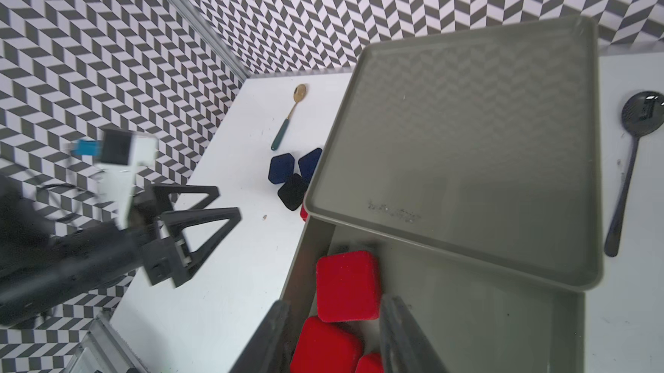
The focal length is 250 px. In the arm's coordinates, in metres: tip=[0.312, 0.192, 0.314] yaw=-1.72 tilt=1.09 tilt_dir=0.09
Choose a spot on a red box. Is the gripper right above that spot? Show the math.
Red box: pixel (347, 272)
Going straight down, the gripper lands at: (389, 322)
Offset right in the picture: about -0.039 m
Offset up in the picture: about 0.038 m
Picture right, in the arm's axes = (cos(yaw), sin(yaw)) = (cos(-1.72), sin(-1.72)) = (-0.149, -0.989)
Picture up, in the arm's axes = (-sin(yaw), cos(yaw)) = (0.989, -0.149)
Move = offset right * picture right + offset up * picture up = -0.039 * (-0.149, -0.989) + 0.038 * (0.989, -0.149) = (0.043, 0.033) m
Goal = tip + move = (0.312, 0.192) + (0.043, 0.033) = (0.355, 0.225) m
Distance to move = sqrt(0.043^2 + 0.033^2) = 0.054 m
Lined up (within 0.02 m)? 0.054 >= 0.02, so no
